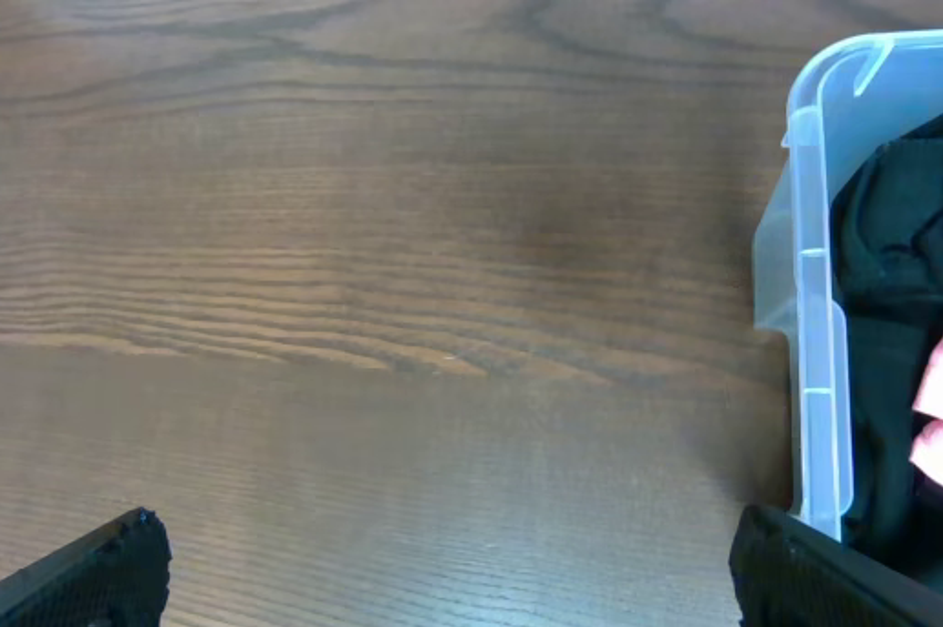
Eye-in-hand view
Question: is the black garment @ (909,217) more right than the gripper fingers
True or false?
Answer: true

